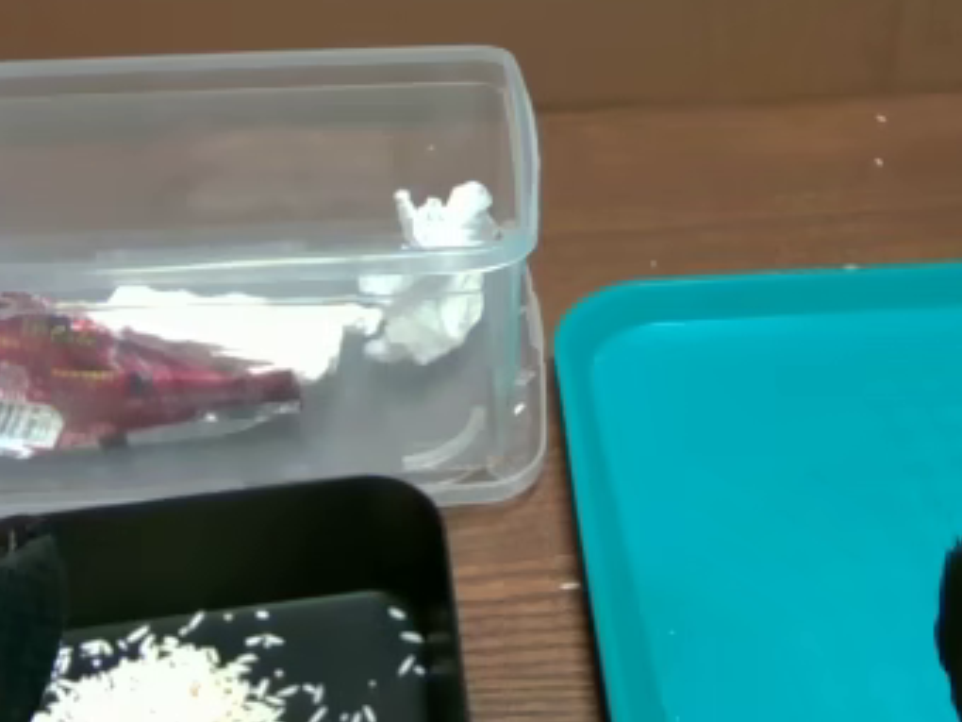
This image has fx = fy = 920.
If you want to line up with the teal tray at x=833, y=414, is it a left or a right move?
Right
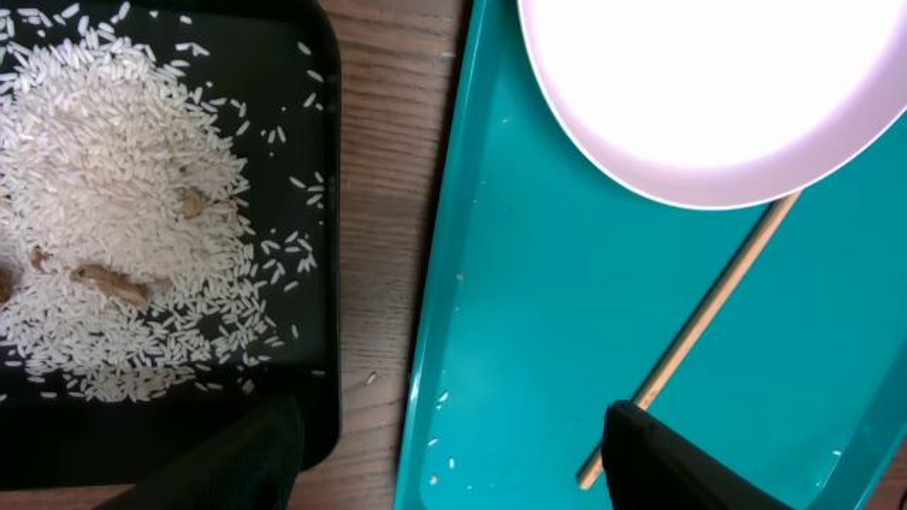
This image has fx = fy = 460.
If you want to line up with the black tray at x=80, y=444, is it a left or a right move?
Left
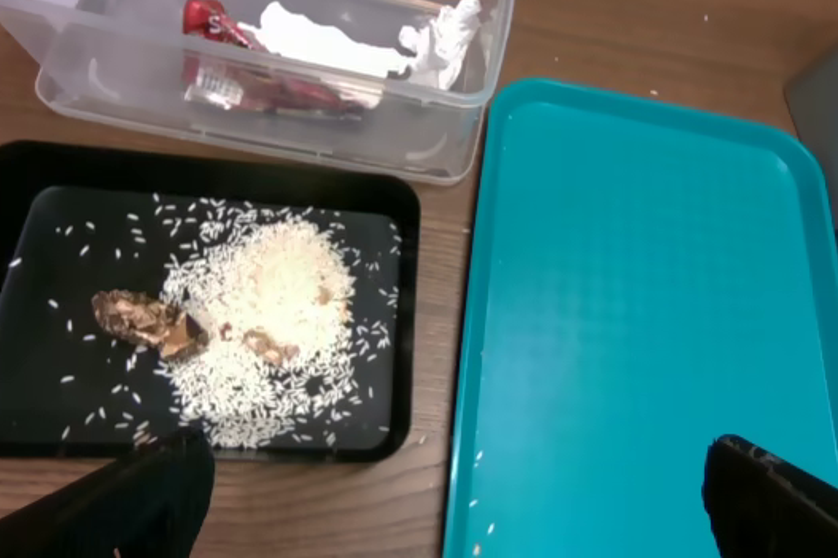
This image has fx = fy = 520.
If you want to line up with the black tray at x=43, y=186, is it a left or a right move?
Left
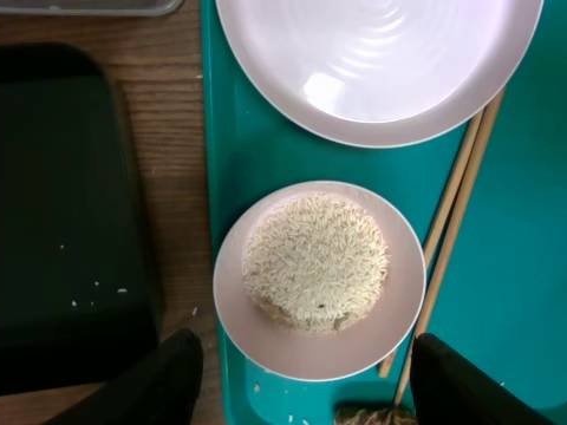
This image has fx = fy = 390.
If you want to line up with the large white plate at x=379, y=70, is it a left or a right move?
Right
